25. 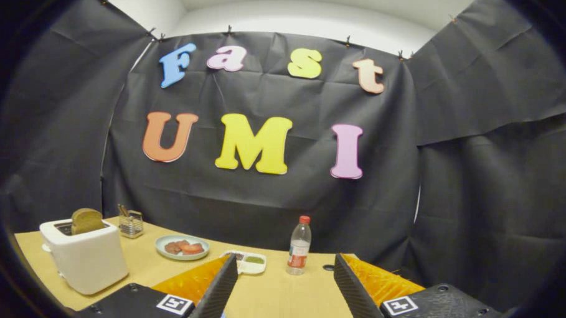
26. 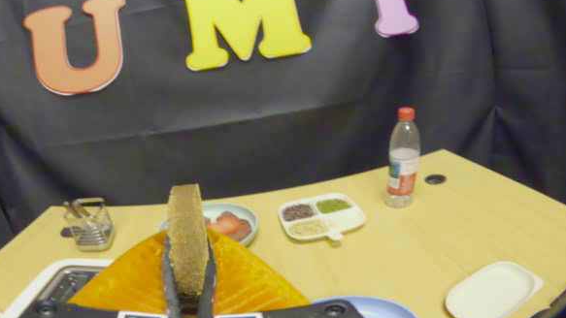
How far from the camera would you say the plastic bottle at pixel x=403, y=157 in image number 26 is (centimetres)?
60.4
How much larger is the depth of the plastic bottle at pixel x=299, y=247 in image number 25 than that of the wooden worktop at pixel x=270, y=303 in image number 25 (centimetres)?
18.7
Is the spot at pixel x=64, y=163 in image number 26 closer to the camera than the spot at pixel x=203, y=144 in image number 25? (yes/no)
yes
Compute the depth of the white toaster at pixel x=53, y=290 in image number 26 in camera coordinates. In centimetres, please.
23.1
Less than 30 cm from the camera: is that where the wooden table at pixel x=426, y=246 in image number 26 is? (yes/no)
no
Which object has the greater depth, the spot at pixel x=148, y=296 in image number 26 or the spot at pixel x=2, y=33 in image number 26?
spot at pixel x=2, y=33 in image number 26
